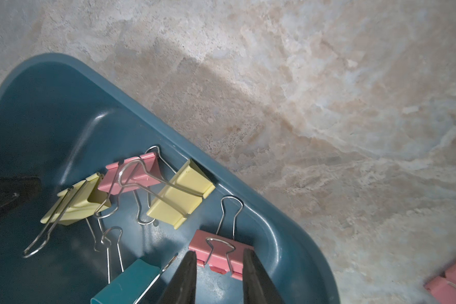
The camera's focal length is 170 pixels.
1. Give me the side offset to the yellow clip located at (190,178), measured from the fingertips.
2.4 centimetres to the left.
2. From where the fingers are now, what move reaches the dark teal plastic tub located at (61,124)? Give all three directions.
14.0 centimetres to the left, 4.6 centimetres up and 8.4 centimetres forward.
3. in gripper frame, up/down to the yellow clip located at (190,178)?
1.4 centimetres up.
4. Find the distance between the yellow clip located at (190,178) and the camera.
Approximately 13.7 centimetres.
